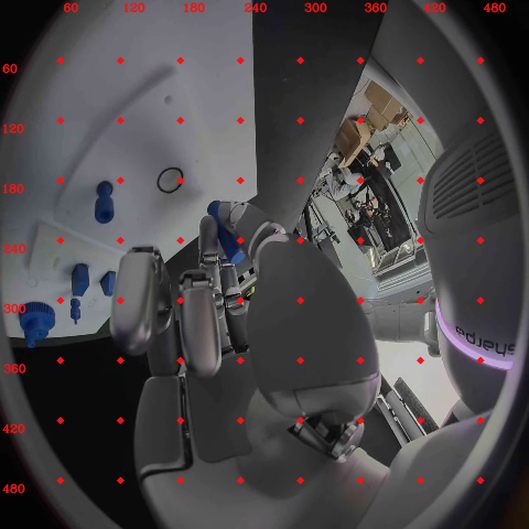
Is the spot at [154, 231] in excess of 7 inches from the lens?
Nope.
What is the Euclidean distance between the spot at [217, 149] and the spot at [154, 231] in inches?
3.7 inches.
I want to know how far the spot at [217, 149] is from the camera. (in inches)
4.3 inches.
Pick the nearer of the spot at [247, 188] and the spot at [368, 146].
The spot at [247, 188].
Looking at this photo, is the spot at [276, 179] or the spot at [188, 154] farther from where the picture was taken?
The spot at [276, 179].
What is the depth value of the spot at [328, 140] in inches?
7.6 inches.
